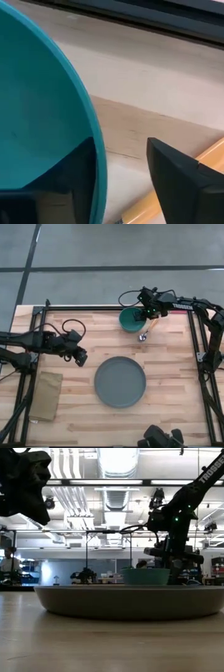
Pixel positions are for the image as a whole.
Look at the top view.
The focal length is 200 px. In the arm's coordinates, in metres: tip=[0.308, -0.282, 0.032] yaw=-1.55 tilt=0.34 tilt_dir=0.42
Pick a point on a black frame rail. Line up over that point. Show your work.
Black frame rail: at (170, 22)
Where the gripper would land: (130, 135)
Error right in the image ≈ 0.026 m
Error up in the image ≈ 0.074 m
Image right, in the arm's axes = (cos(yaw), sin(yaw)) = (cos(-1.55), sin(-1.55)) = (0.021, -1.000)
Image up, in the arm's axes = (-sin(yaw), cos(yaw)) = (1.000, 0.021)
Move = error right × image right + error up × image up = 0.026 × (0.021, -1.000) + 0.074 × (1.000, 0.021) = (0.075, -0.024) m
Target = tip + move = (0.308, -0.282) + (0.075, -0.024) = (0.383, -0.306) m
Length of the move = √(0.075² + (-0.024)²) = 0.079 m
Lined up to begin with (within 0.02 m)? 0.079 ≥ 0.02, so no
